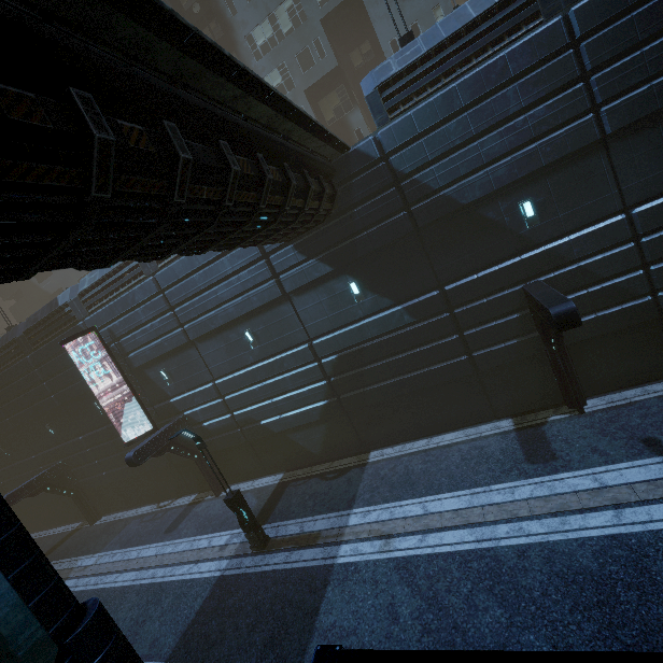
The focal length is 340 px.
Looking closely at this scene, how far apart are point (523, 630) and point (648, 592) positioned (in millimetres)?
2507

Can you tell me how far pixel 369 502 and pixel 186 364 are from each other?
1143cm

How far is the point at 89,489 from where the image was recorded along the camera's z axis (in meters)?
24.0

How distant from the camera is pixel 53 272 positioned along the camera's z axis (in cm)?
3877

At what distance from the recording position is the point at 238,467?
63.1 ft

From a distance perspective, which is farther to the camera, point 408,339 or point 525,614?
point 408,339

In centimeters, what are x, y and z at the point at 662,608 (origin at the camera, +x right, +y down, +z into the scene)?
(619, 518, 632)

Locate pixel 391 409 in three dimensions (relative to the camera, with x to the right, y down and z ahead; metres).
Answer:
(2.68, 3.49, 15.31)

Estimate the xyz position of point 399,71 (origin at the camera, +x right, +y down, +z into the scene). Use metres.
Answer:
(2.34, -8.84, 11.78)

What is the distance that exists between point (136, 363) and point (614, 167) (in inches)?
872

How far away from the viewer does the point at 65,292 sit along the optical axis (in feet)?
66.1

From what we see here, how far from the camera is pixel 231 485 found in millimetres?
19598

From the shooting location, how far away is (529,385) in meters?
13.2

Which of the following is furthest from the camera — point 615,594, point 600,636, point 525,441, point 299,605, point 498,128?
point 525,441

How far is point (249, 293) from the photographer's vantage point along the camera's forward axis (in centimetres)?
1553

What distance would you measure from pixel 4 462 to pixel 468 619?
34048mm

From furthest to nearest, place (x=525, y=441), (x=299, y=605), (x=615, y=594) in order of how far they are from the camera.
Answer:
(x=525, y=441) > (x=299, y=605) > (x=615, y=594)

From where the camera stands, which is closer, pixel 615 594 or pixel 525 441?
pixel 615 594

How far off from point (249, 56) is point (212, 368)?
78.2 feet

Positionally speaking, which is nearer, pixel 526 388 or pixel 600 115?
pixel 600 115

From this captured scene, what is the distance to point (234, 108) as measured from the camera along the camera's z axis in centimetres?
714

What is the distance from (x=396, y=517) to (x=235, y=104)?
41.0 ft

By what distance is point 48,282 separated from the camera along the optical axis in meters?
39.1
